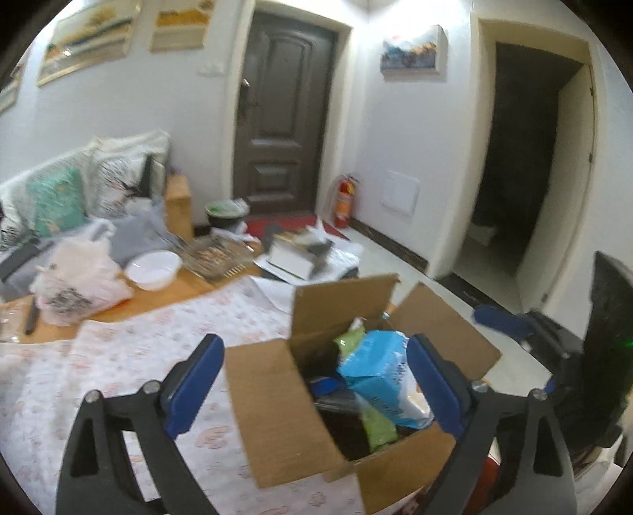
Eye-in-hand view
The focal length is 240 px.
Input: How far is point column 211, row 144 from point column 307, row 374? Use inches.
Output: The distance is about 66.8 inches.
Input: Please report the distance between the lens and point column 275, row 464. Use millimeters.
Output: Its depth is about 141 millimeters.
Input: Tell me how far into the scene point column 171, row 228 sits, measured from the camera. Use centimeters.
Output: Looks like 93.9 centimeters.
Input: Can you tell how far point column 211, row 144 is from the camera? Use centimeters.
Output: The camera is 144.8 centimeters from point column 211, row 144.
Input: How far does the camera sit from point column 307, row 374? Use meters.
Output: It's about 0.313 meters away.
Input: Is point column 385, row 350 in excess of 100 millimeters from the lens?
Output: Yes.
